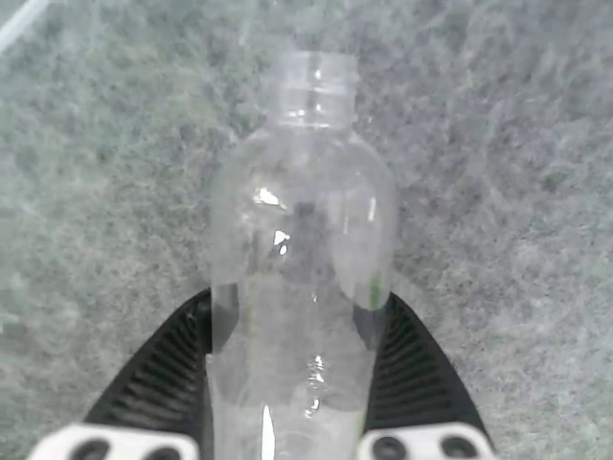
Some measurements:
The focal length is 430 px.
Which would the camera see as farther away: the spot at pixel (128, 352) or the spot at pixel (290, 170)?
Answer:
The spot at pixel (128, 352)
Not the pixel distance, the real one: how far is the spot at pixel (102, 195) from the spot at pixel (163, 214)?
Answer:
Approx. 0.016m
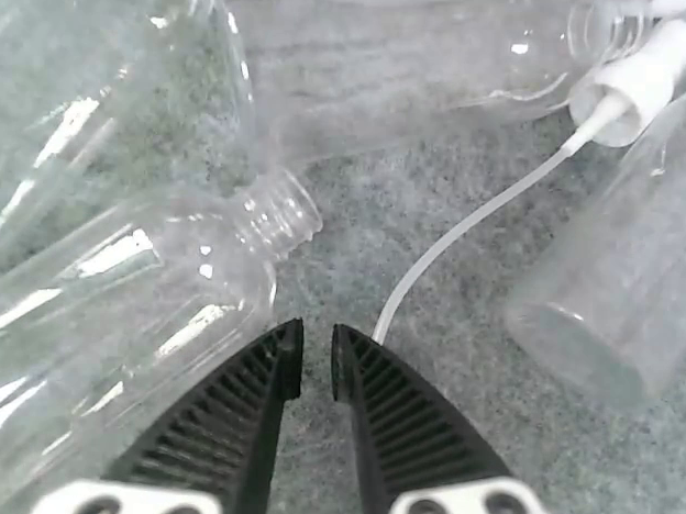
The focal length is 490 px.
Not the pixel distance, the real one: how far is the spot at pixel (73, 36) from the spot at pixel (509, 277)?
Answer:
Approx. 0.139m
